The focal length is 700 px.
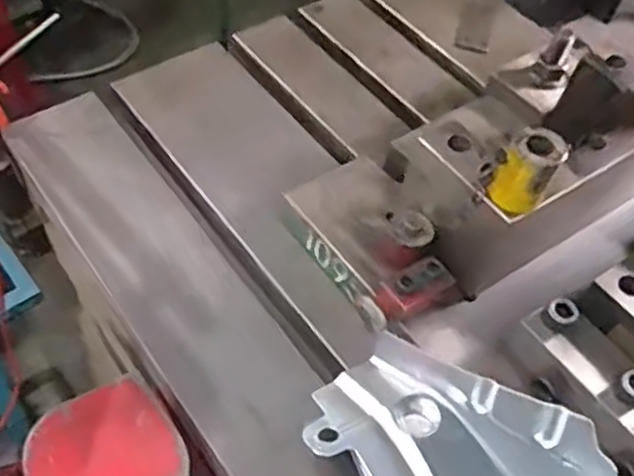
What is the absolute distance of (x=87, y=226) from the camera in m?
0.688

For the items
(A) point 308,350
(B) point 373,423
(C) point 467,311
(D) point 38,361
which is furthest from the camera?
(D) point 38,361

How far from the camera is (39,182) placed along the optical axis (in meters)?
0.690

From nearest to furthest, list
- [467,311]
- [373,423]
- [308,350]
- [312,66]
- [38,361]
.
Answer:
[373,423]
[467,311]
[308,350]
[312,66]
[38,361]

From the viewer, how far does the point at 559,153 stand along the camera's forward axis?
52.4cm

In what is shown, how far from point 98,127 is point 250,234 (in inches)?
7.71

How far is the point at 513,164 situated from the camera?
53.5 cm

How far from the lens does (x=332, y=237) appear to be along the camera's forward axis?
2.200 feet

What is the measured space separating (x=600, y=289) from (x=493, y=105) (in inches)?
10.72

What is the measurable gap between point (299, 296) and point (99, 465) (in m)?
0.265

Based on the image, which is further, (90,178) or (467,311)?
(90,178)

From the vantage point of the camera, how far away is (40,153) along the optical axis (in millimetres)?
716

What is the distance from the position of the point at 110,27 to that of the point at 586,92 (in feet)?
5.464

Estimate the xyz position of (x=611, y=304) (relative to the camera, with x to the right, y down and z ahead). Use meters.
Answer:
(0.232, 0.054, 0.580)

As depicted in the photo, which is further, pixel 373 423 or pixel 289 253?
pixel 289 253

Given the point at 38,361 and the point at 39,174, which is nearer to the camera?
the point at 39,174

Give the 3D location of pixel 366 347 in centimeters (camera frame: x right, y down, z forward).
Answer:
(4.0, 9.2, 59.0)

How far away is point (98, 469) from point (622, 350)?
41.7 cm

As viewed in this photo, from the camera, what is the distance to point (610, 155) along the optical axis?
0.600 metres

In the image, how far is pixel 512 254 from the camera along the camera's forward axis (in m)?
0.665

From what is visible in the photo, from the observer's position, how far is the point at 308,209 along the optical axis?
0.671 m

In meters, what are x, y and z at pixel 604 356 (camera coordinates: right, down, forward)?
(0.221, 0.092, 0.564)

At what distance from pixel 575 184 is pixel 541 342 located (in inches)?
5.10
